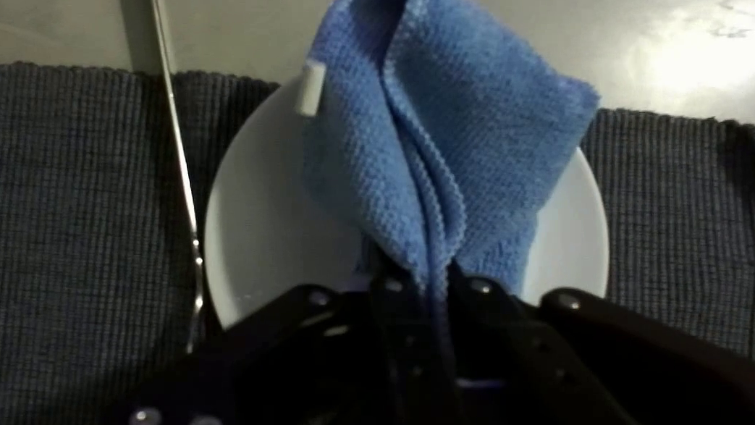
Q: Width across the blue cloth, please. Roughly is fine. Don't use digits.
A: Eight centimetres.
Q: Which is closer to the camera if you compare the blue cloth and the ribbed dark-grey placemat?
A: The blue cloth.
